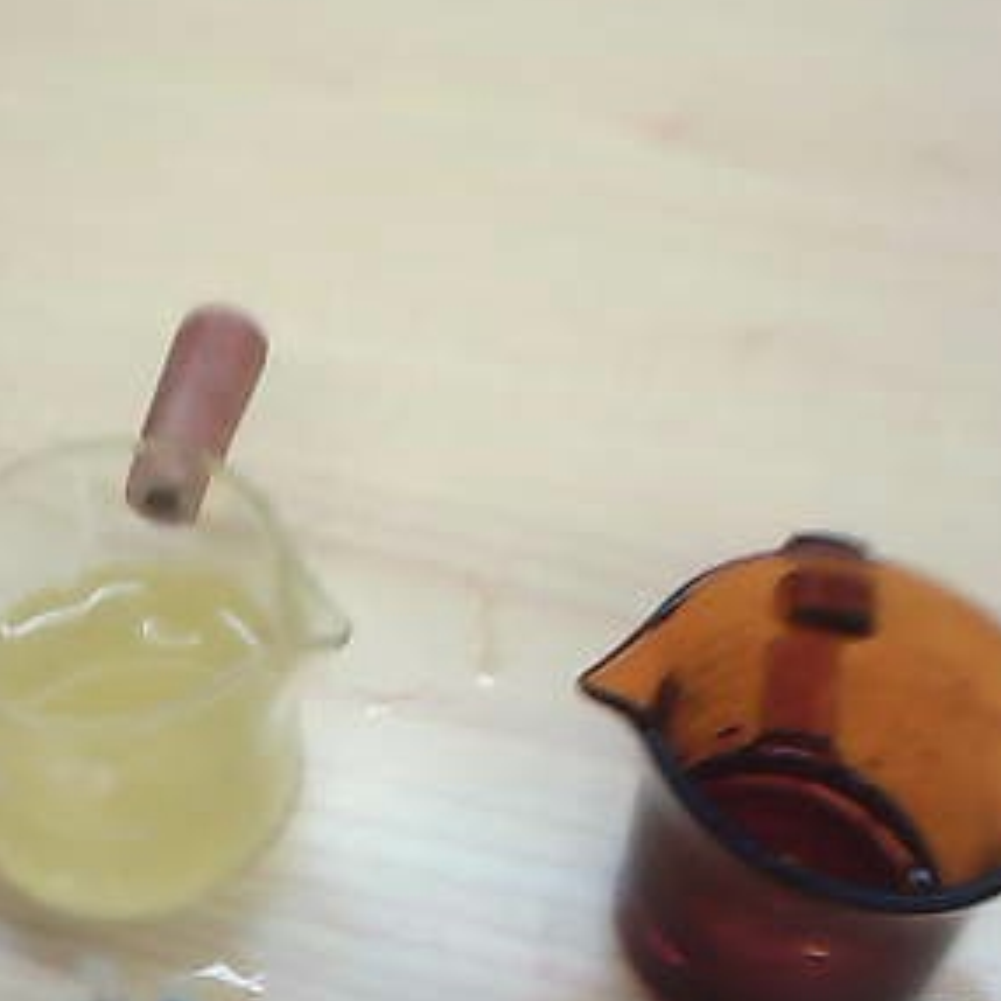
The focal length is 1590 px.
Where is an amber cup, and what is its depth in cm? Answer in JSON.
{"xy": [866, 750], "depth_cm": 25.6}
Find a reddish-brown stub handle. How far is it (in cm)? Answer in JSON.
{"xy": [218, 351], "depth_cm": 30.1}
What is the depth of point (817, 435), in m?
0.34
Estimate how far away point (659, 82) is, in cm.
44.3
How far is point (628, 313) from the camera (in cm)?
37.5
